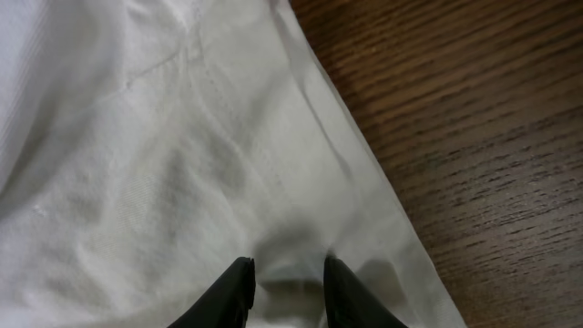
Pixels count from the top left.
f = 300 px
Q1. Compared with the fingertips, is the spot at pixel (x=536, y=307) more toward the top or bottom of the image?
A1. bottom

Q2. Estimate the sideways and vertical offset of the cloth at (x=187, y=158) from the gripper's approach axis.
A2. 1.3 in to the left, 1.2 in up

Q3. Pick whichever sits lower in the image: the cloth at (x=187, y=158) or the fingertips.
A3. the fingertips

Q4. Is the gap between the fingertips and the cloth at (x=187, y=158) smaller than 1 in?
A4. no

